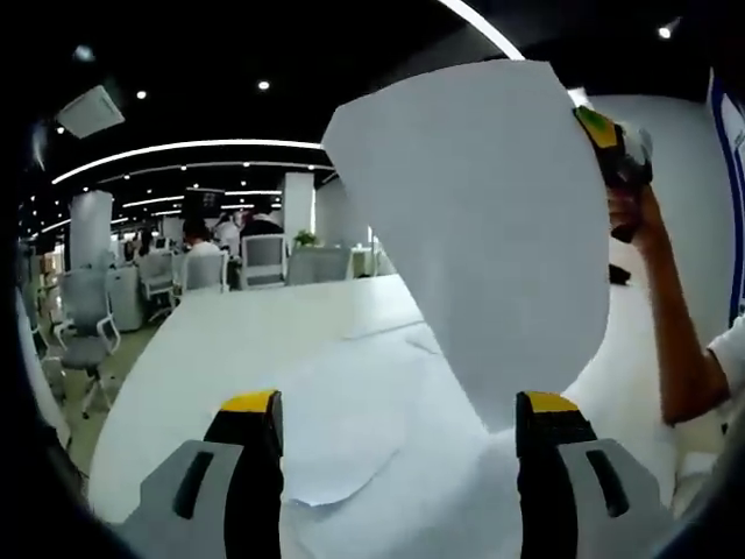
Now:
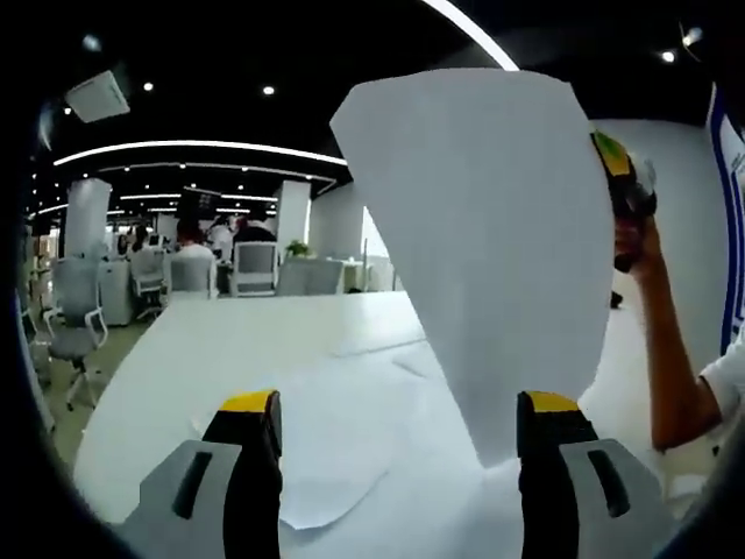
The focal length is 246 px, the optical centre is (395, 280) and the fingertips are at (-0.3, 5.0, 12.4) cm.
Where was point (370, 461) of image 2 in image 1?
[380, 439]
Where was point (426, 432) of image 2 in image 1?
[436, 407]
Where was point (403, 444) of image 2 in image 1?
[413, 419]
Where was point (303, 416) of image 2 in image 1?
[314, 400]
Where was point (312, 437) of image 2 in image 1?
[323, 419]
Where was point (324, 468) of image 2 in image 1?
[334, 448]
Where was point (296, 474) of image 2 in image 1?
[306, 456]
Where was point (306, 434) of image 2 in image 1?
[317, 417]
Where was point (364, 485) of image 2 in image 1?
[375, 463]
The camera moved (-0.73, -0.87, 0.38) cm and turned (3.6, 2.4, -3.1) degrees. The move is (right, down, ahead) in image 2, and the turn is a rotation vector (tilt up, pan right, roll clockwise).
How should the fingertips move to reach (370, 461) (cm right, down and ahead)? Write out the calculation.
In image 1: (380, 439)
Lens distortion: too large to triangulate
Depth by eye ≈ 19.8 cm
Right of the camera ≈ -2.5 cm
Down from the camera ≈ 18.4 cm
From the fingertips = (right, down, depth) - fingertips = (-2.5, 18.4, 19.8) - (-0.3, 5.0, 12.4) = (-2.2, 13.4, 7.4) cm
Between the fingers? no
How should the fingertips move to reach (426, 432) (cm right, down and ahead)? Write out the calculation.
In image 1: (436, 407)
Lens distortion: too large to triangulate
Depth by eye ≈ 25.1 cm
Right of the camera ≈ 3.7 cm
Down from the camera ≈ 18.2 cm
From the fingertips = (right, down, depth) - fingertips = (3.7, 18.2, 25.1) - (-0.3, 5.0, 12.4) = (4.0, 13.2, 12.7) cm
Between the fingers? no
